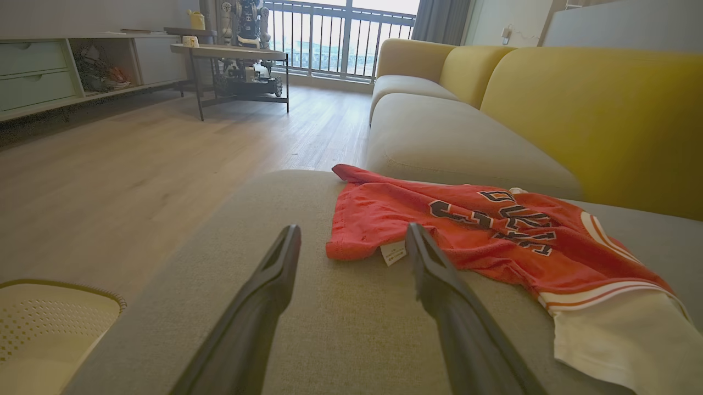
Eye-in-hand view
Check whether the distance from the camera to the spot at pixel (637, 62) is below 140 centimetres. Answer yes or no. Yes
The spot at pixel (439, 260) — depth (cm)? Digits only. 8.4
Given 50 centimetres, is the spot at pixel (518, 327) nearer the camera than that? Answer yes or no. Yes
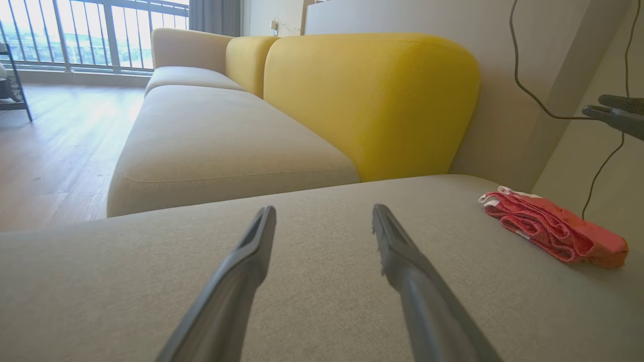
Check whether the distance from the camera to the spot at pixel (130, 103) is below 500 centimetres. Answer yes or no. Yes
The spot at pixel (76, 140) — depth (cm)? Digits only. 135.0
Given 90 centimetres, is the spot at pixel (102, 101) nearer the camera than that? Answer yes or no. No
